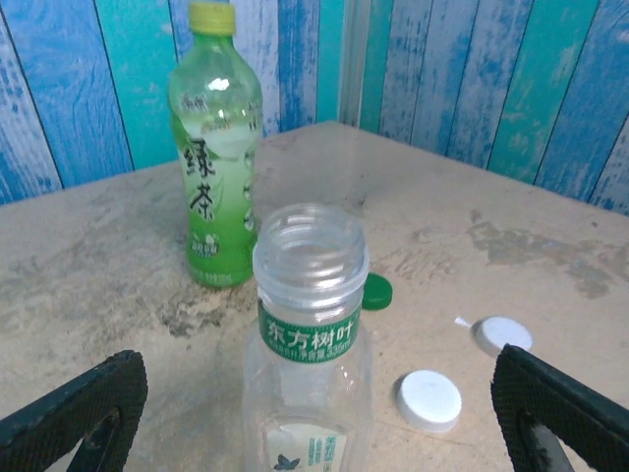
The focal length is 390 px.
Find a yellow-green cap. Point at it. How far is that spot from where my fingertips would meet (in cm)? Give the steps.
Where the fingertips would meet: at (318, 369), depth ~ 9.5 cm
Yellow-green cap: at (210, 17), depth ~ 24.4 cm
Forward = object depth - fingertip depth = 24.4 - 9.5 = 14.9 cm
Right of the fingertips ~ -6.8 cm
Down from the fingertips ~ -17.4 cm
Total distance = sqrt(forward**2 + right**2 + down**2) = sqrt(14.9**2 + (-6.8)**2 + (-17.4)**2) = 23.9 cm
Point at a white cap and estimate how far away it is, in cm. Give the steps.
Location: (428, 398)
Edge pixels: (399, 390), (460, 411)
Apparent size = sqrt((460 - 399)**2 + (411 - 390)**2) = 65 px
True size ~ 3.9 cm
Distance = focal length * true size / apparent size = 390 * 3.9 / 65 = 23.4 cm
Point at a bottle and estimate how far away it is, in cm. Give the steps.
Location: (214, 92)
Edge pixels: (176, 144), (256, 144)
Apparent size = 256 - 176 = 80 px
True size ~ 5.7 cm
Distance = focal length * true size / apparent size = 390 * 5.7 / 80 = 27.8 cm
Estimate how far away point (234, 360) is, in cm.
27.8
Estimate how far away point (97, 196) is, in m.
0.479
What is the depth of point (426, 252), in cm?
40.7
